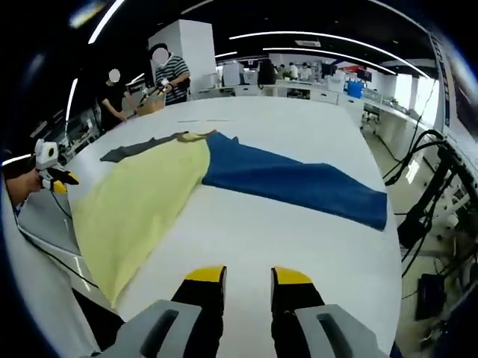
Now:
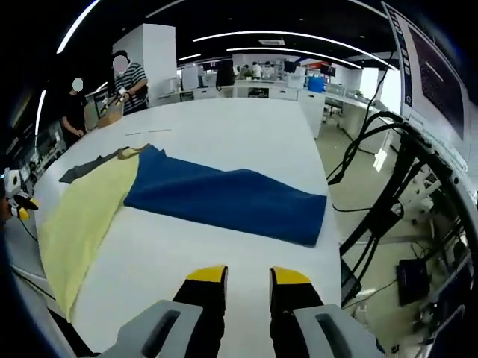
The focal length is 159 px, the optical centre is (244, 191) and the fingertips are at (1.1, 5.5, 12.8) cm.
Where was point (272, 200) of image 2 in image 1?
[342, 192]
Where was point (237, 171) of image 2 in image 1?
[317, 164]
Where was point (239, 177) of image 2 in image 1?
[316, 170]
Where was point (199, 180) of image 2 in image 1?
[280, 168]
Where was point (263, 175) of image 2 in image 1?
[338, 170]
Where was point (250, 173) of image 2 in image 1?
[327, 167]
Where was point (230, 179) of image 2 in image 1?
[308, 170]
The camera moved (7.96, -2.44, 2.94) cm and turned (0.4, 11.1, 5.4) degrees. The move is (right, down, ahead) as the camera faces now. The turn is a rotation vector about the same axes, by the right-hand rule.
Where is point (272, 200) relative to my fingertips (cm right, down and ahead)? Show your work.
Same point in image 1: (342, 192)
Lens distortion: too large to triangulate
Depth by eye: about 21.1 cm
Right of the camera = (x - centre x) * depth / focal length = (272 - 244) * 21.1 / 159 = 3.7 cm
Down from the camera = (y - centre y) * depth / focal length = (200 - 191) * 21.1 / 159 = 1.2 cm
Offset = (right, down, depth) - fingertips = (3.7, 1.2, 21.1) - (1.1, 5.5, 12.8) = (2.6, -4.3, 8.3) cm
Between the fingers? no
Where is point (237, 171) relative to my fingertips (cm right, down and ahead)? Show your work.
Same point in image 1: (317, 164)
Lens distortion: too large to triangulate
Depth by eye: about 24.7 cm
Right of the camera = (x - centre x) * depth / focal length = (237 - 244) * 24.7 / 159 = -1.1 cm
Down from the camera = (y - centre y) * depth / focal length = (171 - 191) * 24.7 / 159 = -3.1 cm
Offset = (right, down, depth) - fingertips = (-1.1, -3.1, 24.7) - (1.1, 5.5, 12.8) = (-2.2, -8.6, 11.9) cm
Between the fingers? no
